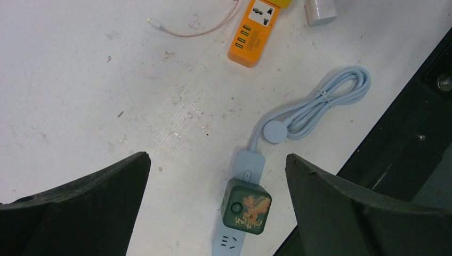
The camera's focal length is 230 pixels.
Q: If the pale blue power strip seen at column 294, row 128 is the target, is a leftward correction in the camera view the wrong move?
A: Yes
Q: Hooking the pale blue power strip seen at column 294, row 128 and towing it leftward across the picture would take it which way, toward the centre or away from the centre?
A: Toward the centre
